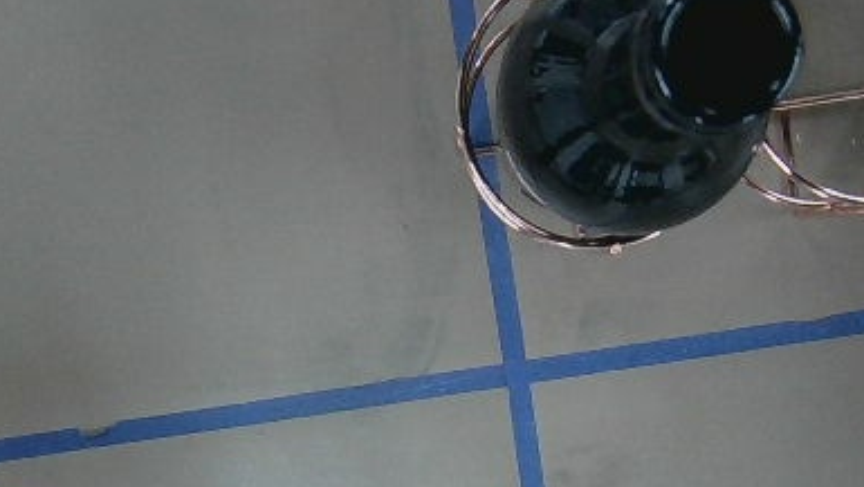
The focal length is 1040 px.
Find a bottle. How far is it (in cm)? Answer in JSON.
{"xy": [645, 72], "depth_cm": 17.9}
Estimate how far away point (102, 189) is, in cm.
43.4
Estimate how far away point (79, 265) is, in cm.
43.8
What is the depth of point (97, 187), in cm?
43.4
